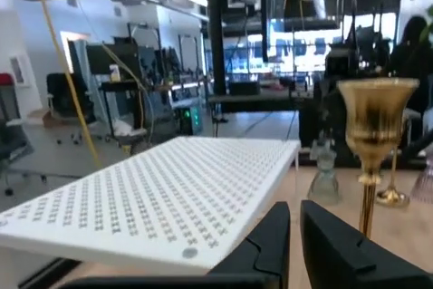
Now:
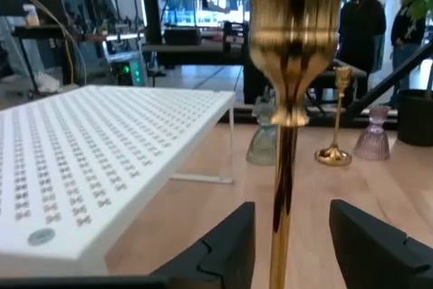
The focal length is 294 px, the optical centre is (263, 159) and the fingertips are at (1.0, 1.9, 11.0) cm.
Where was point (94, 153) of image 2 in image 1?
[202, 194]
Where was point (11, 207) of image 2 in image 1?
[162, 233]
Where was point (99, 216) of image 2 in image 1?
[222, 241]
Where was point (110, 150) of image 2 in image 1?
[213, 192]
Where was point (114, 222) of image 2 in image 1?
[233, 245]
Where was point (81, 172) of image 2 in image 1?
[199, 209]
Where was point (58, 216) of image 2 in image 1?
[195, 240]
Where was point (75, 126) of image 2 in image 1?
[181, 172]
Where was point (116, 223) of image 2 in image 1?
[233, 246]
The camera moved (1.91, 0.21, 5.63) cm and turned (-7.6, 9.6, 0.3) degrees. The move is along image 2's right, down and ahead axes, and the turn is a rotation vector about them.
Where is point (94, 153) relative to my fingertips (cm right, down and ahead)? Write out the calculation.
In image 1: (202, 194)
Lens distortion: small
With the camera's turn undone = (202, 194) rotated by (7.6, -9.6, -0.3) degrees = (149, 156)
Disparity in x = 149 - 94 = 55 px
Pixels from centre = 149 - 263 = -114 px
Depth = (focal length · move right - pixels from centre · move ahead) / disparity = (294 · 1.91 - (-114) · 5.63) / 55 = (561.54 - (-641.82)) / 55 = 1203.36 / 55 = 21.9 cm
Right of the camera = (x - centre x) · depth / focal length = (94 - 263) · 21.9 / 294 = -12.6 cm
Down from the camera = (y - centre y) · depth / focal length = (153 - 159) · 21.9 / 294 = -0.4 cm
Offset = (right, down, depth) - fingertips = (-12.6, -0.4, 21.9) - (1.0, 1.9, 11.0) = (-13.6, -2.3, 10.9) cm
Between the fingers? no
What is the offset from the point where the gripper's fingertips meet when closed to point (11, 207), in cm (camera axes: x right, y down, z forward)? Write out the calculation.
In image 1: (162, 233)
Lens distortion: small
With the camera's turn undone = (162, 233) rotated by (7.6, -9.6, -0.3) degrees = (107, 197)
Disparity in x = 107 - 11 = 96 px
Pixels from centre = 107 - 263 = -156 px
Depth = (focal length · move right - pixels from centre · move ahead) / disparity = (294 · 1.91 - (-156) · 5.63) / 96 = (561.54 - (-878.28)) / 96 = 1439.82 / 96 = 15.0 cm
Right of the camera ≈ -13.0 cm
Down from the camera ≈ 2.5 cm
Offset = (right, down, depth) - fingertips = (-13.0, 2.5, 15.0) - (1.0, 1.9, 11.0) = (-14.0, 0.6, 4.0) cm
Between the fingers? no
